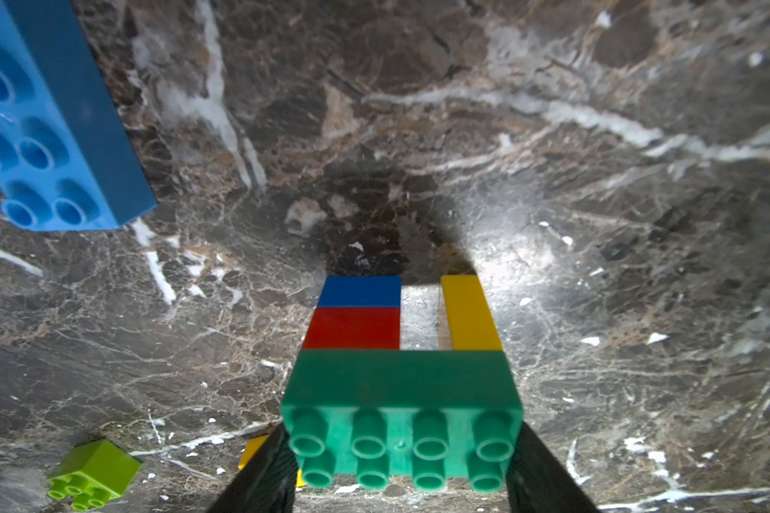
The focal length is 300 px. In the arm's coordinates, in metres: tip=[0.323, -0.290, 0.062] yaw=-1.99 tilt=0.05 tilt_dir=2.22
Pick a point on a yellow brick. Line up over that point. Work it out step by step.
Yellow brick: pixel (469, 316)
Going straight down, the gripper lands at: (394, 433)
Error right in the image: about 0.025 m
Error up in the image: about 0.024 m
Image right, in the arm's axes = (cos(yaw), sin(yaw)) = (cos(-1.99), sin(-1.99)) = (-0.407, -0.913)
Image up, in the arm's axes = (-sin(yaw), cos(yaw)) = (0.913, -0.407)
Move = error right * image right + error up * image up = 0.025 * (-0.407, -0.913) + 0.024 * (0.913, -0.407) = (0.012, -0.033) m
New position = tip + move = (0.323, -0.290) + (0.012, -0.033) = (0.335, -0.323) m
Length of the move = sqrt(0.012^2 + (-0.033)^2) = 0.035 m
Lined up before moving (within 0.02 m)? 0.035 >= 0.02, so no
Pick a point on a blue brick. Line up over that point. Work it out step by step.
Blue brick: pixel (373, 291)
Going straight down, the gripper lands at: (394, 433)
Error right in the image: about -0.009 m
Error up in the image: about 0.025 m
Image right, in the arm's axes = (cos(yaw), sin(yaw)) = (cos(-1.99), sin(-1.99)) = (-0.407, -0.913)
Image up, in the arm's axes = (-sin(yaw), cos(yaw)) = (0.913, -0.407)
Move = error right * image right + error up * image up = -0.009 * (-0.407, -0.913) + 0.025 * (0.913, -0.407) = (0.026, -0.002) m
New position = tip + move = (0.323, -0.290) + (0.026, -0.002) = (0.349, -0.292) m
Length of the move = sqrt(0.026^2 + (-0.002)^2) = 0.026 m
Lined up before moving (within 0.02 m)? 0.026 >= 0.02, so no
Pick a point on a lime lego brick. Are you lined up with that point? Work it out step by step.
Lime lego brick: pixel (93, 475)
Going straight down, the gripper lands at: (394, 433)
Error right in the image: about -0.185 m
Error up in the image: about -0.106 m
Image right, in the arm's axes = (cos(yaw), sin(yaw)) = (cos(-1.99), sin(-1.99)) = (-0.407, -0.913)
Image up, in the arm's axes = (-sin(yaw), cos(yaw)) = (0.913, -0.407)
Move = error right * image right + error up * image up = -0.185 * (-0.407, -0.913) + (-0.106) * (0.913, -0.407) = (-0.021, 0.212) m
New position = tip + move = (0.323, -0.290) + (-0.021, 0.212) = (0.302, -0.078) m
Length of the move = sqrt((-0.021)^2 + 0.212^2) = 0.213 m
Lined up (within 0.02 m)? 0.213 >= 0.02, so no
